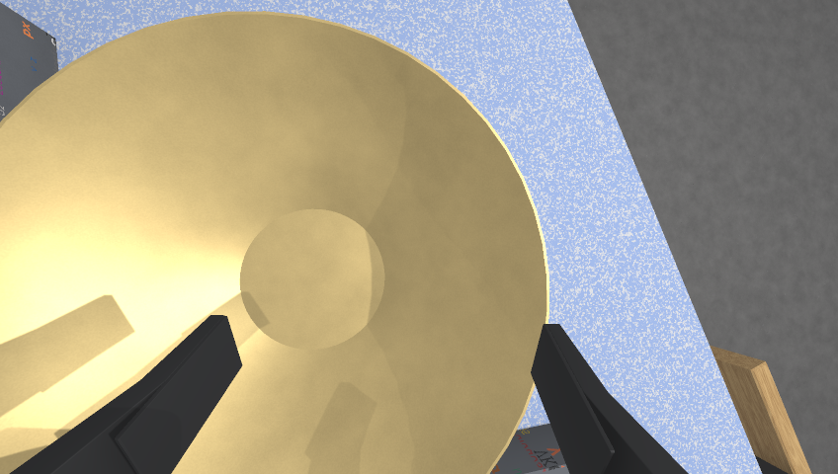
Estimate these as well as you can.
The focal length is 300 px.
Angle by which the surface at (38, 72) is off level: 90 deg
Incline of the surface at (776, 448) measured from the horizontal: 90 deg
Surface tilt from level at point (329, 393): 40 deg
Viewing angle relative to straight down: 8 deg
